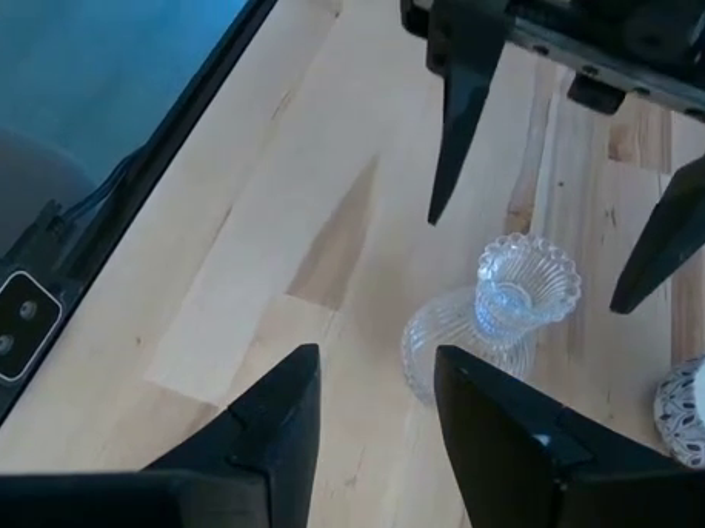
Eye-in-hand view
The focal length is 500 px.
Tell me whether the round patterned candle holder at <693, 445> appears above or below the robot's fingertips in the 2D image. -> Below.
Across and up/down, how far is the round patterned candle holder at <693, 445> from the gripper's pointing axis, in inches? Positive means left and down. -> [-6.0, 3.8]
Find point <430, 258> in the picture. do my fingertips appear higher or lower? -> Lower.
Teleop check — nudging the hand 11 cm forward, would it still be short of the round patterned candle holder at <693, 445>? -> No.
